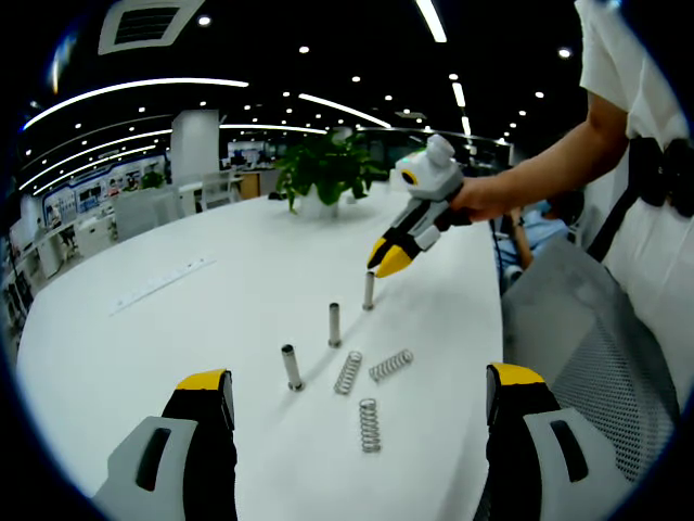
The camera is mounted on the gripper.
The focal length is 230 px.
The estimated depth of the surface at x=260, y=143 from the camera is 517 centimetres.
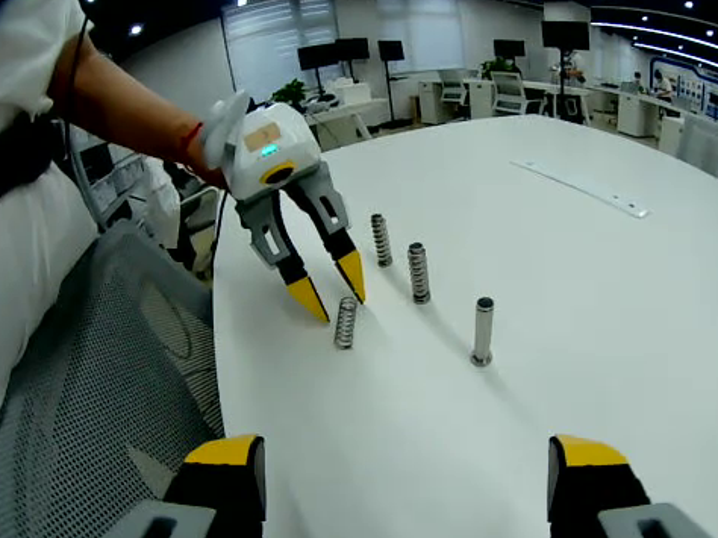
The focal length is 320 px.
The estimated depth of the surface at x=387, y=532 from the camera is 14 centimetres.
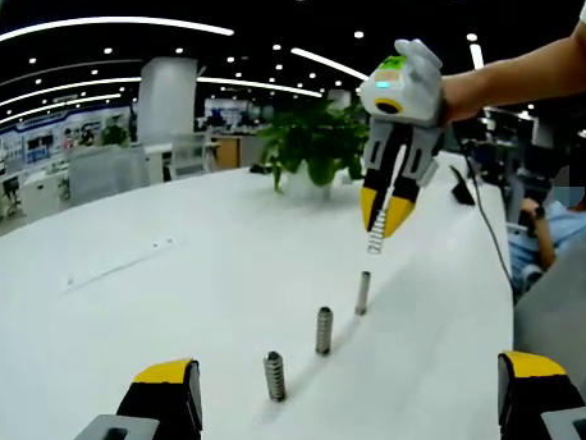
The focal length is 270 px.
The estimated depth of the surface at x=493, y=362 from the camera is 21 centimetres.
